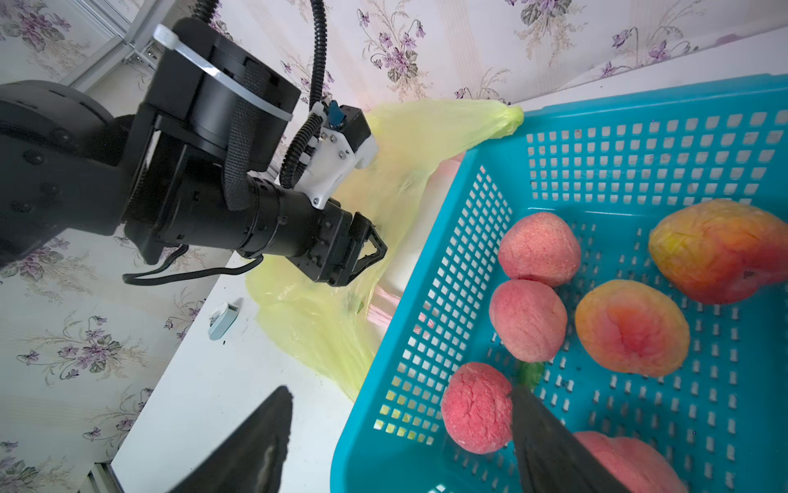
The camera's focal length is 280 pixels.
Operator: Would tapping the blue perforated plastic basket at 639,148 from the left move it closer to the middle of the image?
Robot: No
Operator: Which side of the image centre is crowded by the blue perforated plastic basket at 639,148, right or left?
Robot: Right
